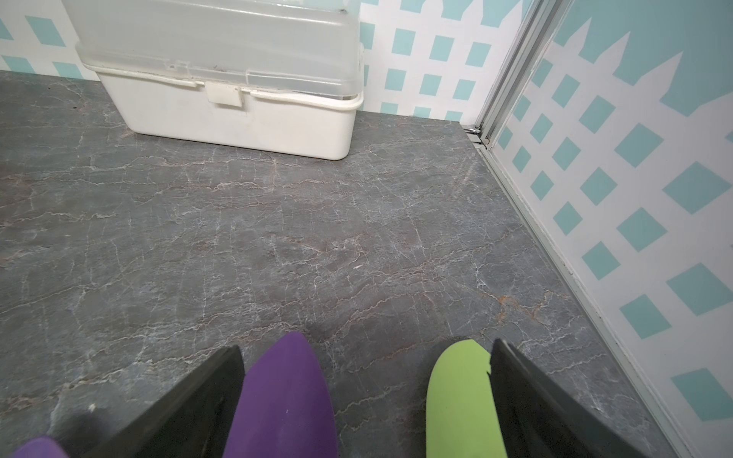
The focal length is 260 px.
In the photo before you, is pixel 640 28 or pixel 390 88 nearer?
pixel 640 28

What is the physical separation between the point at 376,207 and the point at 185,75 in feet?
0.717

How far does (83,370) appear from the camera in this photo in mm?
150

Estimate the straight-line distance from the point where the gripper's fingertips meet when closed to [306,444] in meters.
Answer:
0.078

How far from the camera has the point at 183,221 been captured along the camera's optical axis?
22.8cm

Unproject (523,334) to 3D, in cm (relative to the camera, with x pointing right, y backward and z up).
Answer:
(13.0, -20.6, -8.4)

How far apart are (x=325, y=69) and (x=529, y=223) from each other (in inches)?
11.13

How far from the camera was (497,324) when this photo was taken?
20.8cm

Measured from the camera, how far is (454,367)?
17.4 cm

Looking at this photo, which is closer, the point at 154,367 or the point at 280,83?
the point at 154,367

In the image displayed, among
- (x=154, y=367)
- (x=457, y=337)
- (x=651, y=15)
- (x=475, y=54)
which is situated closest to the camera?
(x=154, y=367)

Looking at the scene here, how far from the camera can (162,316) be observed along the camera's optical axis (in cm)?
17.6

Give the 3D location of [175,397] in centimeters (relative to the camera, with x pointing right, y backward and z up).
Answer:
(-4.7, -6.6, -4.2)

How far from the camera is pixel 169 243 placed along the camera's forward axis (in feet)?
0.697

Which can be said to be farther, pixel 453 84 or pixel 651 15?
pixel 453 84

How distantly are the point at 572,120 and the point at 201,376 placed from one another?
437 mm

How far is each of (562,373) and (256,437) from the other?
21.2 cm

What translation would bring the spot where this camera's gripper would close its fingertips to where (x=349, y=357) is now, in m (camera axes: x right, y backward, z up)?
(-0.008, -0.081, -0.035)

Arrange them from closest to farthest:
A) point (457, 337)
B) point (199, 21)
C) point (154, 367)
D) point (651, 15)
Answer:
1. point (154, 367)
2. point (457, 337)
3. point (199, 21)
4. point (651, 15)

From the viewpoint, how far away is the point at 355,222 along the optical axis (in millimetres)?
258

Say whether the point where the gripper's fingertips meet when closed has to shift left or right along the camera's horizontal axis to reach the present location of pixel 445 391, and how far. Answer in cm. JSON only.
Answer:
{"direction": "right", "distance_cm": 5.3}

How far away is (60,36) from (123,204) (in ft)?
1.043

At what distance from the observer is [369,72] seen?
15.80 inches

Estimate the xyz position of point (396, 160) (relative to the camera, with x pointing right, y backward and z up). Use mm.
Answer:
(47, -340, 77)

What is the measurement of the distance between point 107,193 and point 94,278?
90 millimetres

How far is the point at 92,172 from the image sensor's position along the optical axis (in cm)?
24.9

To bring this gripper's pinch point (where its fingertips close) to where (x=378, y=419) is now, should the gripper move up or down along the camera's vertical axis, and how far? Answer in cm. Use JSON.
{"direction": "down", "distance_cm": 6.0}
